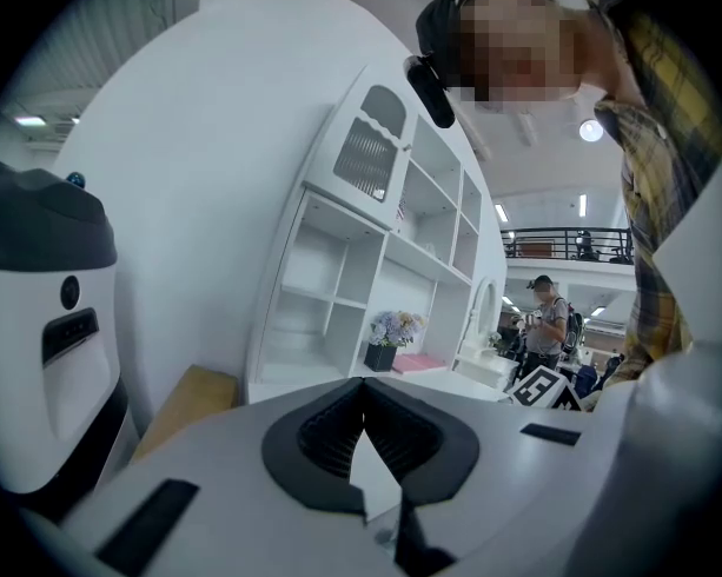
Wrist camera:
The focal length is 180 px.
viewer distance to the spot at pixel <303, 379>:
45.1cm
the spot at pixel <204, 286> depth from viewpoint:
46.2cm
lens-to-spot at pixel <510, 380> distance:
131.6cm
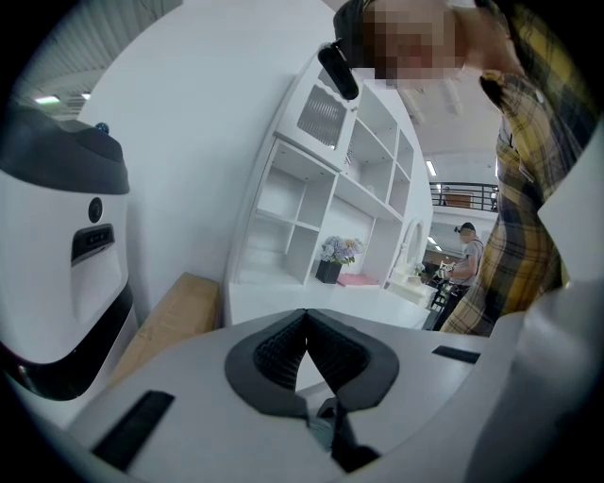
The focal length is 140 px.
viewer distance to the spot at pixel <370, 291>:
78.2cm
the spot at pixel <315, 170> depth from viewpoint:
55.6cm
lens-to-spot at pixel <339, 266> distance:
73.7cm
